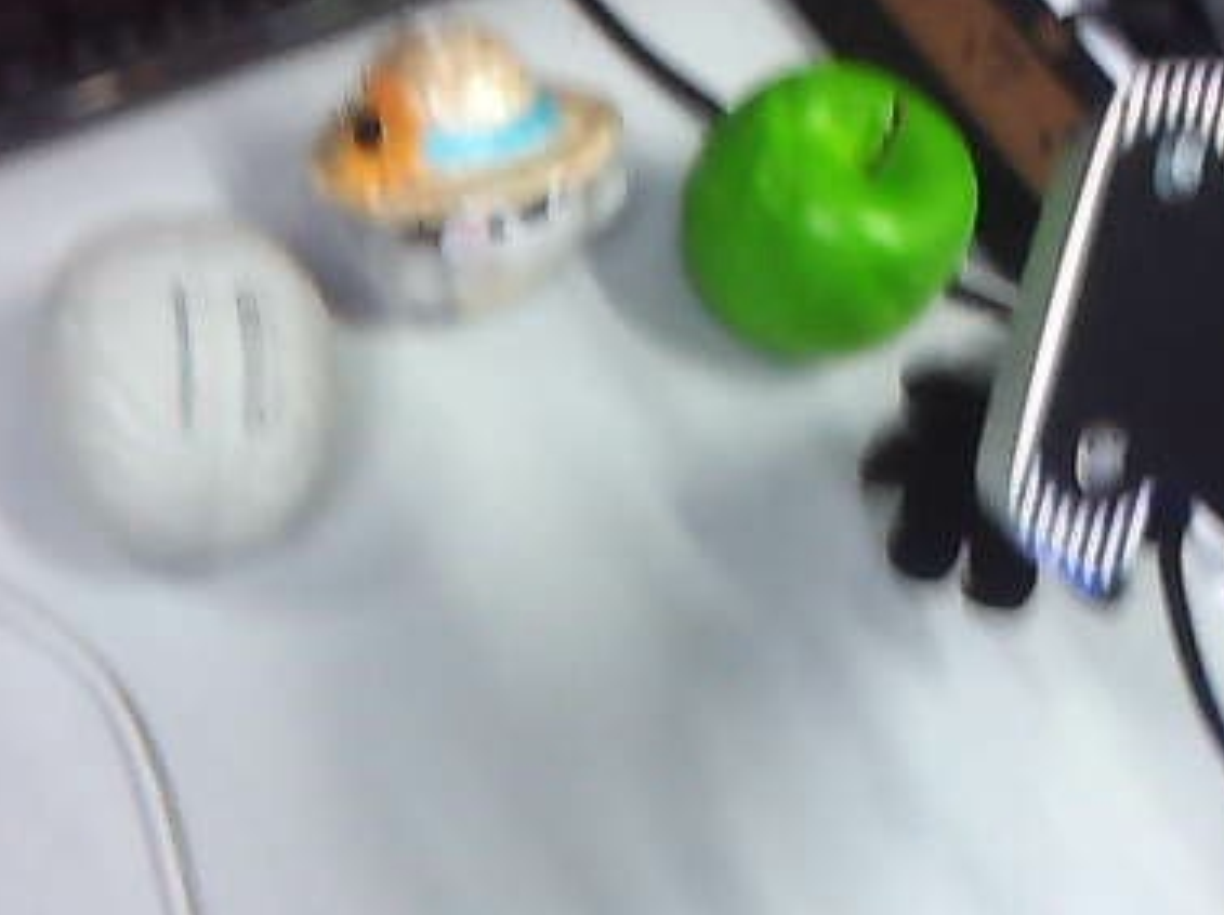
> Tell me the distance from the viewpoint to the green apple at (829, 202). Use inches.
14.8 in
